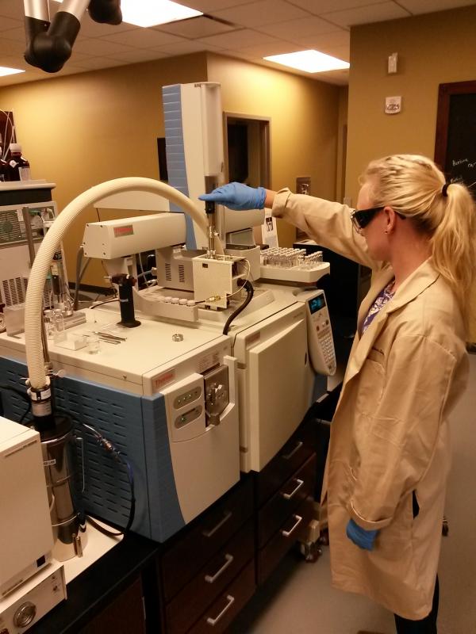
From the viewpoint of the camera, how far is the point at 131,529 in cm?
126

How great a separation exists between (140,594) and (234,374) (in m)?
0.58

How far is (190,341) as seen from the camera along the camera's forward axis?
1.33 m

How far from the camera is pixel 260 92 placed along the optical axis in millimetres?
5551

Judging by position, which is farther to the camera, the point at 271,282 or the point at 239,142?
the point at 239,142

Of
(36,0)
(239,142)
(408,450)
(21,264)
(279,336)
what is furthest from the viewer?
(239,142)

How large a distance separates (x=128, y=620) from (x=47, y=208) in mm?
1472

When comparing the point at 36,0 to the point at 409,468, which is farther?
the point at 409,468

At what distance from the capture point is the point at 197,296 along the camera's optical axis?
5.08 ft

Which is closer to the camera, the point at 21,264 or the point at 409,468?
the point at 409,468

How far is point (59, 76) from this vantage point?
18.8 feet

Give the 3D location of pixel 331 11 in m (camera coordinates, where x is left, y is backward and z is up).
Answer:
(-0.67, -3.62, 2.21)

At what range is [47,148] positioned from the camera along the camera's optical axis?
615 cm

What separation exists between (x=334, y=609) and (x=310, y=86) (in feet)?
20.5

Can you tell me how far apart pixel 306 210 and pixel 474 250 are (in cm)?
63

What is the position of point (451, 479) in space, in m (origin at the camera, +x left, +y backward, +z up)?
(-1.10, -2.58, -0.84)

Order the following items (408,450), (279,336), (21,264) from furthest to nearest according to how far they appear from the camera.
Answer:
(21,264)
(279,336)
(408,450)

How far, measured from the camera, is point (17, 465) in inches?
35.4

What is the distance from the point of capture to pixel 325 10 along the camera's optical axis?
11.8ft

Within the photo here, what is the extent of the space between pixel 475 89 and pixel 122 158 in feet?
11.6

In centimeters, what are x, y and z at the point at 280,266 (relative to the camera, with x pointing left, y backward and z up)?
(-16, -188, 19)

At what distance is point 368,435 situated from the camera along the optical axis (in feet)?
4.07

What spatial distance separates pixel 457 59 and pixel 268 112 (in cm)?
236
